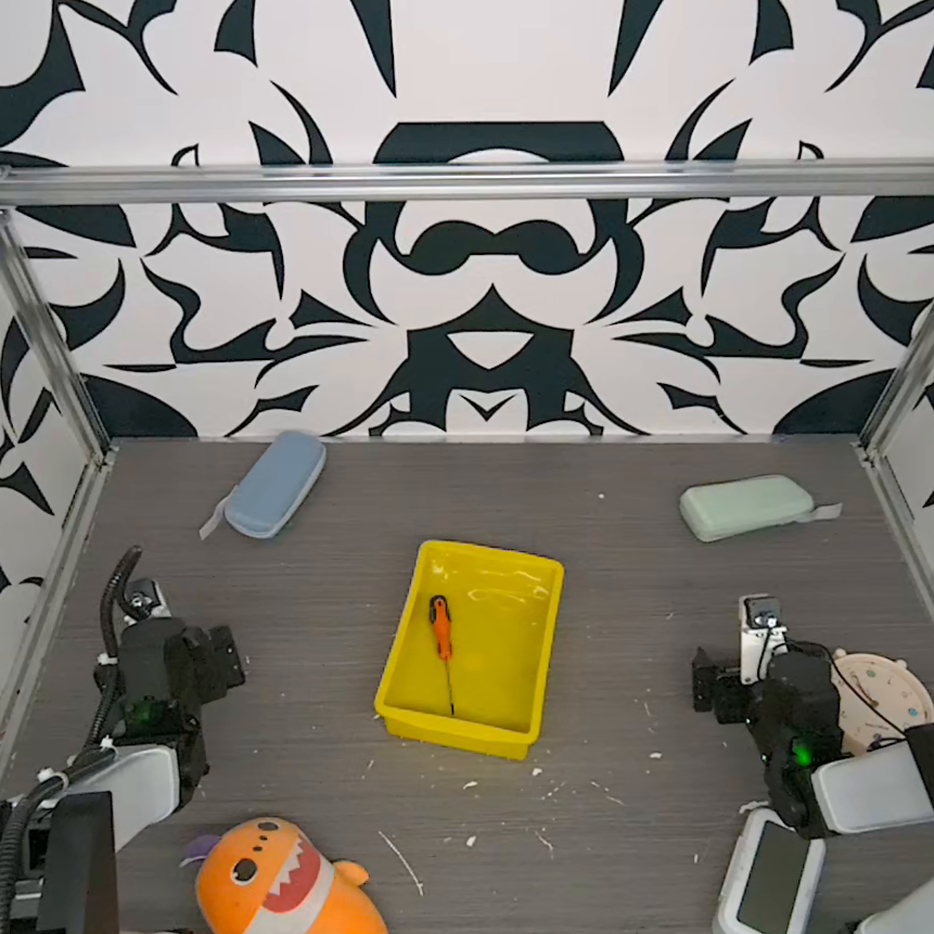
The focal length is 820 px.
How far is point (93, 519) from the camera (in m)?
1.198
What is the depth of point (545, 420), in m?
1.274
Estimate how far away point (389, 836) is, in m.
0.864
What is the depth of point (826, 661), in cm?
76.1
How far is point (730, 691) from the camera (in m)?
0.873
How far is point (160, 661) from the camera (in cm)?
70.8
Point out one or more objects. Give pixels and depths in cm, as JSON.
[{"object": "orange black handled screwdriver", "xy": [439, 608], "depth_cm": 102.1}, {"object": "yellow plastic bin", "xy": [504, 608], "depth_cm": 104.7}]
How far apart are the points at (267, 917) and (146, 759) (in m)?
0.221
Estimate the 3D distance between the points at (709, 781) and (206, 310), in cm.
86.4
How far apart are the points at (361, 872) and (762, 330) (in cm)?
86.9
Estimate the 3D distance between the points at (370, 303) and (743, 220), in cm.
48.5
